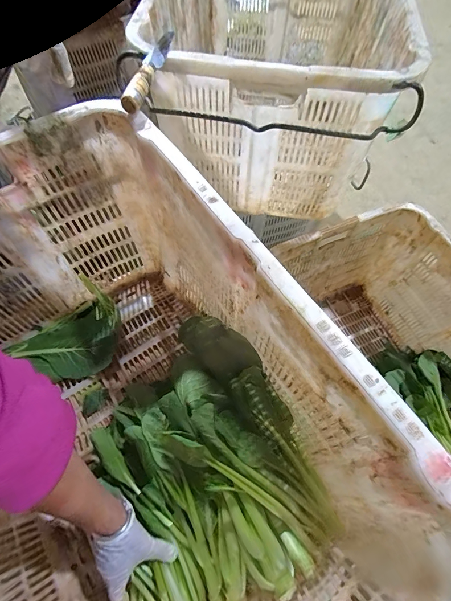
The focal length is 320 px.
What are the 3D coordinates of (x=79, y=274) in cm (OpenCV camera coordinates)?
(-28.7, -5.1, 62.3)

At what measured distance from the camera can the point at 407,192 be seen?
1342 mm

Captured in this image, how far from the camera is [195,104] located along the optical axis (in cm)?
55.9

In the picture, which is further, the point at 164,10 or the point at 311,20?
the point at 311,20

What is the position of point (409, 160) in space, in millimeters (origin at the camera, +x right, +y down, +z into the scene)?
(833, -635, 1449)

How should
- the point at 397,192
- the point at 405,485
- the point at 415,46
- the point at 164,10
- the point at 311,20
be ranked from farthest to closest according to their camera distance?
the point at 397,192 > the point at 311,20 > the point at 164,10 > the point at 415,46 > the point at 405,485

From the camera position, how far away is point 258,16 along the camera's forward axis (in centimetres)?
95.7

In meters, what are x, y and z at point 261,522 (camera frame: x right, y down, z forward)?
(0.047, 0.296, 0.423)

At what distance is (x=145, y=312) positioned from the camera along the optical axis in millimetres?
675

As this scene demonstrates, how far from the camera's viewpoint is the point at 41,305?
625 millimetres

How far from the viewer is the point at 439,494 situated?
8.64 inches

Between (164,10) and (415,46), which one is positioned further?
(164,10)

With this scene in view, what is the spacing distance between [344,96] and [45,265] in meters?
0.584

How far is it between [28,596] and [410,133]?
2022 mm

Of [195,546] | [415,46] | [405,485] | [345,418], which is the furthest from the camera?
[415,46]

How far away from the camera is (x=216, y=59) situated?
0.486m

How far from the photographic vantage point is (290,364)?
38.2 cm

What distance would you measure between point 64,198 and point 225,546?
1.857ft

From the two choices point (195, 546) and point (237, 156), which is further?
point (237, 156)

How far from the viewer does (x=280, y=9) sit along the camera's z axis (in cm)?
93.9

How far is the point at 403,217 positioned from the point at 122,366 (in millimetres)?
821

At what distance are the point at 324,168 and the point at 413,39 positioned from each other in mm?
230

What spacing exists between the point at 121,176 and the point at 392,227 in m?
0.770
